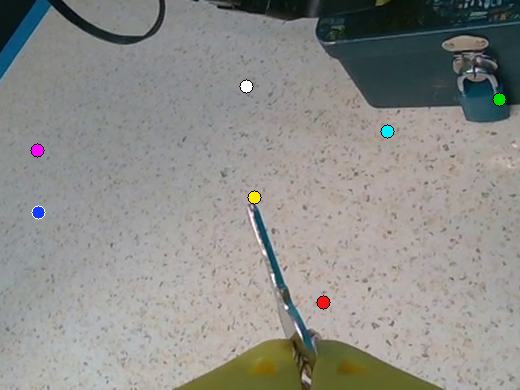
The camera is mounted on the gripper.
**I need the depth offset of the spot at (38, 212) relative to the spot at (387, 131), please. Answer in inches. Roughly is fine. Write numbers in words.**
Seven inches.

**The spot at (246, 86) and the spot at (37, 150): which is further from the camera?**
The spot at (37, 150).

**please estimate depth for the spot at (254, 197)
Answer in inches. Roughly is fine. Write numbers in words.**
Fifteen inches.

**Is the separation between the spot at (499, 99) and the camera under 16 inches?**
Yes.

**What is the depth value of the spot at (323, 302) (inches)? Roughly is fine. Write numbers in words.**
Twelve inches.

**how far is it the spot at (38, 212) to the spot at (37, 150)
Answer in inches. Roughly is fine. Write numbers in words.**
Three inches.

